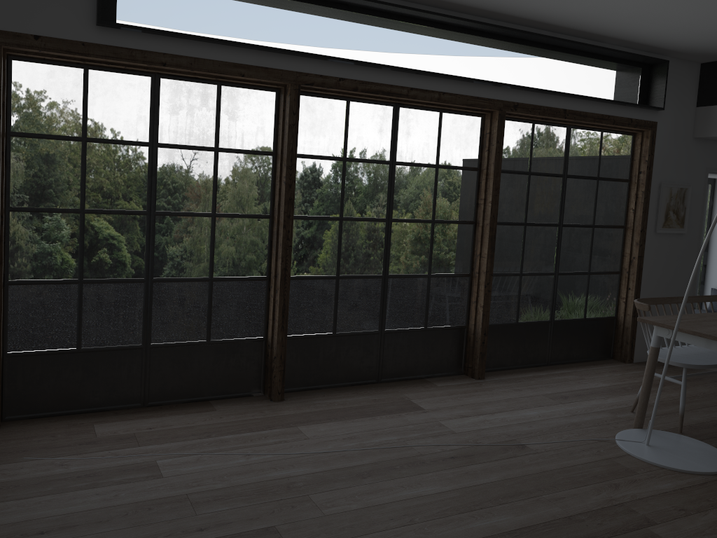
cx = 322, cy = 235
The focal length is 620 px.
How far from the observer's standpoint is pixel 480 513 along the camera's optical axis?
2.94 metres

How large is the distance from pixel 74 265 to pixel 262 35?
6.26ft

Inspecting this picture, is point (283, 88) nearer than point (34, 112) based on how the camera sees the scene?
No

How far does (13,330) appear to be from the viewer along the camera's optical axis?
367 cm

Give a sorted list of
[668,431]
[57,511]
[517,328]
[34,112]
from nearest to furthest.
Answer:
1. [57,511]
2. [34,112]
3. [668,431]
4. [517,328]

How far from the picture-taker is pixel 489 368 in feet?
17.3

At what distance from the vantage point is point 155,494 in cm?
295

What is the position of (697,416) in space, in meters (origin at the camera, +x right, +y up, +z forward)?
(2.70, -1.30, 4.45)

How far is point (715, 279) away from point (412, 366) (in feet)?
14.1

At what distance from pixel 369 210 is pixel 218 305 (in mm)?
1315

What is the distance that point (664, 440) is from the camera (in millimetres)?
3919

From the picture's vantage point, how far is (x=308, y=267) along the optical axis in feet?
14.6

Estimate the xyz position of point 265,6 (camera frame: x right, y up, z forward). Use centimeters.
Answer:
(-39, 152, 411)

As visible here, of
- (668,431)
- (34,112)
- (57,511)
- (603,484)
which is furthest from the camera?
(668,431)

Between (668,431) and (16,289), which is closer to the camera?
(16,289)

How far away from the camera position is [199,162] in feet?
13.3

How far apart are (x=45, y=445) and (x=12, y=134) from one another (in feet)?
5.79

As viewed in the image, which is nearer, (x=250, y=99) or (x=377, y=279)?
(x=250, y=99)

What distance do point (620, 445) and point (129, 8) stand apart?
158 inches

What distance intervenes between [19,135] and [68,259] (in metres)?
0.78

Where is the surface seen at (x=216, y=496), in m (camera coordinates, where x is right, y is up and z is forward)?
(-0.51, -1.25, 2.96)

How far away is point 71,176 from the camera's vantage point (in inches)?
146

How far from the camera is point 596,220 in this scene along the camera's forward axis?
5.65 m
